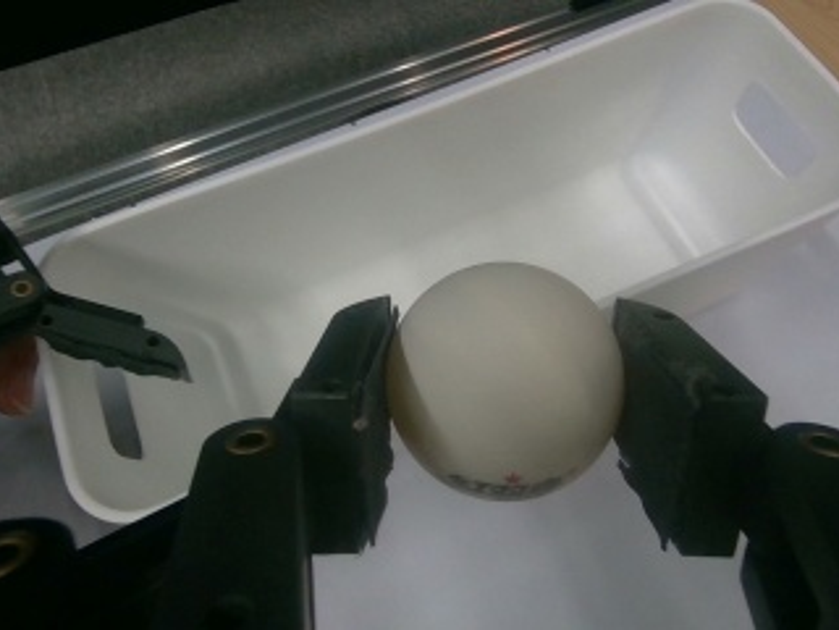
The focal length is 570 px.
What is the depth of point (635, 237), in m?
0.29
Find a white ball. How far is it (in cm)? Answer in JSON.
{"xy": [541, 366], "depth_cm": 8.3}
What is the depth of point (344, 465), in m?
0.07
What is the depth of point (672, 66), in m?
0.24
